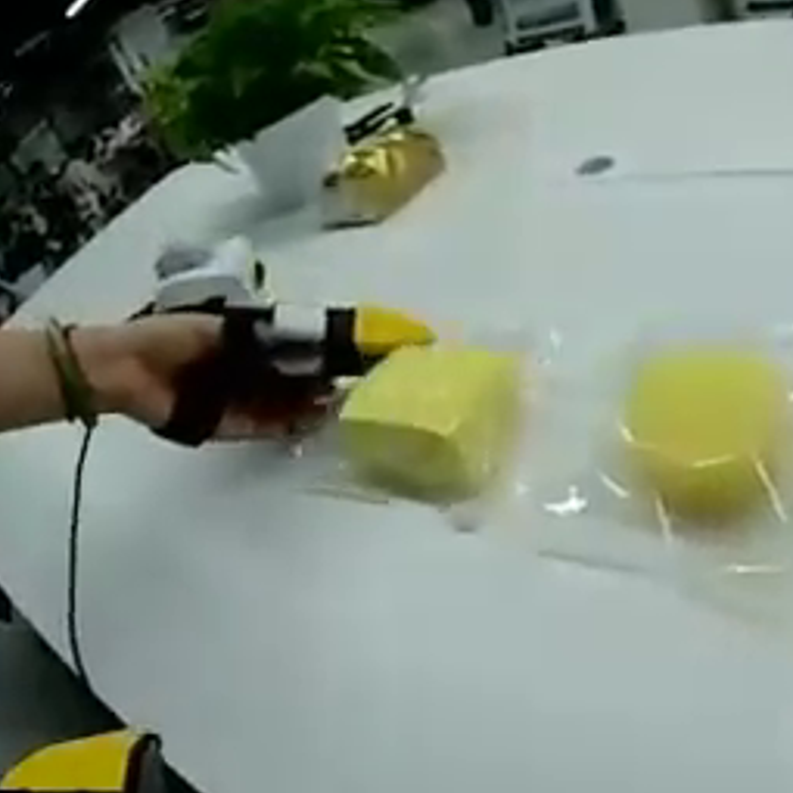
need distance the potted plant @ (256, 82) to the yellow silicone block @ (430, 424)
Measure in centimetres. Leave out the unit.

63.6

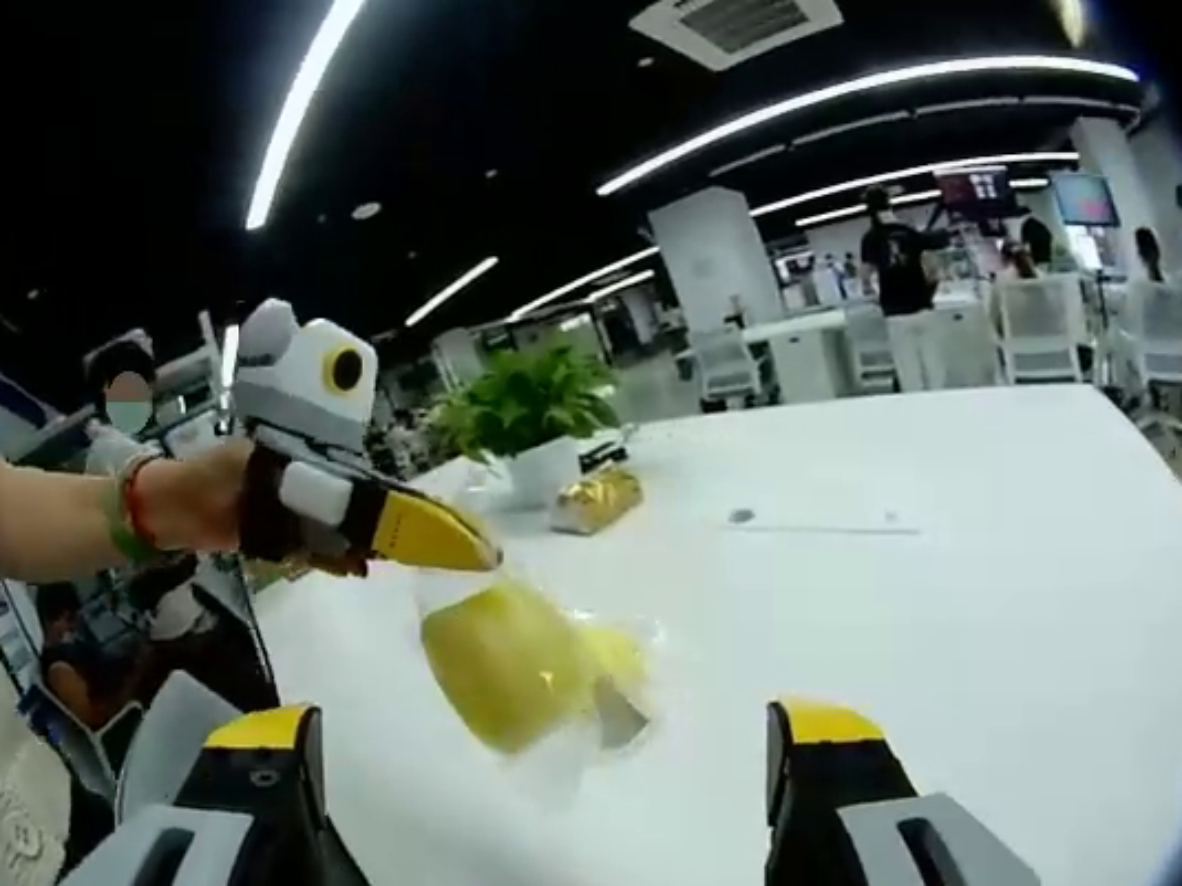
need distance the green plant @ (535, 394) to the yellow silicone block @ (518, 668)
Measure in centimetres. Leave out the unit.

75.4

